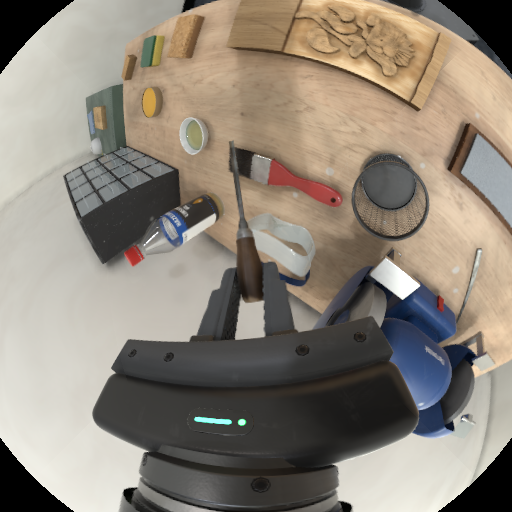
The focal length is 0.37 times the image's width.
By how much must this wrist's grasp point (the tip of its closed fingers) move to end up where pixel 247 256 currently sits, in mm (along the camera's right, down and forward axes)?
(-3, -15, -13)

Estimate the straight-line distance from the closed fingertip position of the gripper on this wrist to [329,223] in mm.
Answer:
209

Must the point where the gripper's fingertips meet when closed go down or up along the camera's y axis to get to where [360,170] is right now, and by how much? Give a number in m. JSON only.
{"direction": "up", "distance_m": 0.137}

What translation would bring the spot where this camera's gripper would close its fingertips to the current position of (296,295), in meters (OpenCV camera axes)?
(0.106, 0.085, 0.312)

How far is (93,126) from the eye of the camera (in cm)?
66.7

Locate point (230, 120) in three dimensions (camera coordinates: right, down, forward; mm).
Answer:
(-48, -253, 288)

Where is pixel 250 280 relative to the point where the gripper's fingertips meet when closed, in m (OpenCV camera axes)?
(-0.001, 0.002, -0.016)

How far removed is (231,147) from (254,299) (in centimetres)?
14.7

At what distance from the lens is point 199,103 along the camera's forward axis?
0.295 meters

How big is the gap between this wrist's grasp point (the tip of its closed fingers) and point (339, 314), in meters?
0.201

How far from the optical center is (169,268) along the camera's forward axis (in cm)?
46.6

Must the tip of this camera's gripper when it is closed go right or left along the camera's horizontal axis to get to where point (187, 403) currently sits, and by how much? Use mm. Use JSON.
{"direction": "left", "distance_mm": 18}

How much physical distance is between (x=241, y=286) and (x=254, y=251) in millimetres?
28

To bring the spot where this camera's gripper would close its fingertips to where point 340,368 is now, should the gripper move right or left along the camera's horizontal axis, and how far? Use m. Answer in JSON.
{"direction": "right", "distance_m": 0.029}

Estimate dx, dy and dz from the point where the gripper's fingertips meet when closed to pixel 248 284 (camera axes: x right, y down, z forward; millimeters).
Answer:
(-2, 5, -17)

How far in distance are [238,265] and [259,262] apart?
16 millimetres

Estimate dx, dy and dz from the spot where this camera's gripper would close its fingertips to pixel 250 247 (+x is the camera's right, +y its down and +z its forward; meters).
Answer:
(-0.001, -0.022, -0.010)

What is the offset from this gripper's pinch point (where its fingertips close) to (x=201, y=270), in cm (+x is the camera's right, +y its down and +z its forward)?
(-14.0, 2.3, 32.9)

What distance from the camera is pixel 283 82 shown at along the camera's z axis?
197 millimetres

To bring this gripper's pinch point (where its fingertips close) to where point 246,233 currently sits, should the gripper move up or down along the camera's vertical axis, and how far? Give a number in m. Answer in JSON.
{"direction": "up", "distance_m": 0.033}
